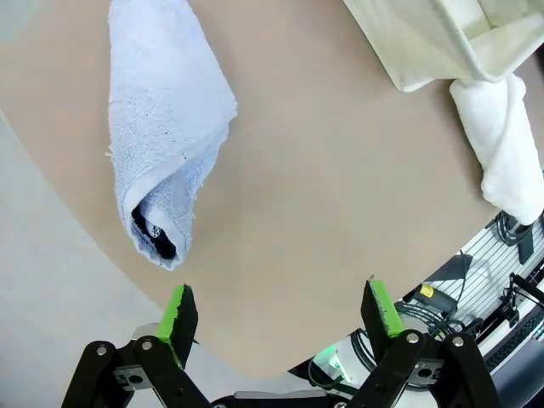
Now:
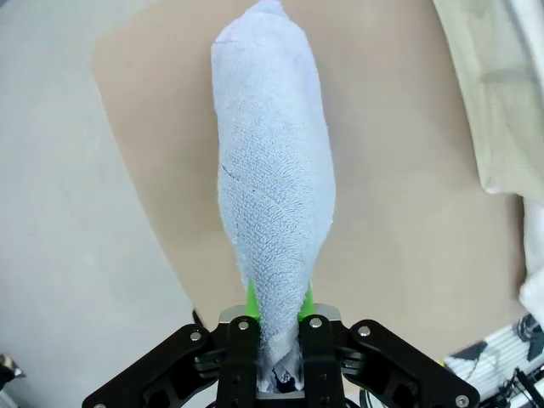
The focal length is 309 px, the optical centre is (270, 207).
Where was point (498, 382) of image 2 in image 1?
[498, 293]
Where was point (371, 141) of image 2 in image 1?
[258, 72]
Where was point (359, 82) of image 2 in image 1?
[229, 19]
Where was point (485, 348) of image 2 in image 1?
[471, 261]
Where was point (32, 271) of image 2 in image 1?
[21, 324]
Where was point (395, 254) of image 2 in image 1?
[324, 181]
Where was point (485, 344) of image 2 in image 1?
[470, 258]
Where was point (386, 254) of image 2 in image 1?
[314, 183]
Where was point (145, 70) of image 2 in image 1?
[32, 79]
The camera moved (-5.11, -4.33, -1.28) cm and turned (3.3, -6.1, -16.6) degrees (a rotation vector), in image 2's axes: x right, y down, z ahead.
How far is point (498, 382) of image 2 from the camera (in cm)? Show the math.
Same point in image 1: (498, 293)
Lens distortion: too large to triangulate
Depth by eye ~ 63.9 cm
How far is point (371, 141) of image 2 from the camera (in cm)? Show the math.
Same point in image 1: (258, 72)
Lens distortion: too large to triangulate
Depth by eye ~ 31.0 cm
